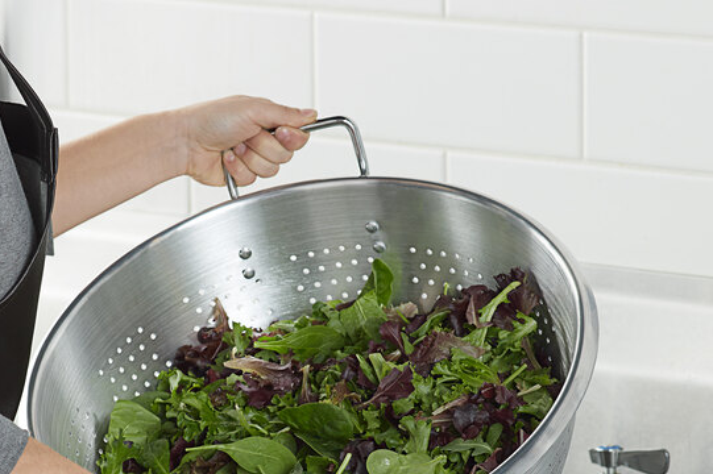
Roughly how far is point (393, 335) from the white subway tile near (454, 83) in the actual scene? 0.45 m
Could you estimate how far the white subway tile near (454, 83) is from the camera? 1.85 m
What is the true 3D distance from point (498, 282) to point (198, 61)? 0.64 m
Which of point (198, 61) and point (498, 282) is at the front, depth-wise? Point (498, 282)
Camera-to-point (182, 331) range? 1.56 m
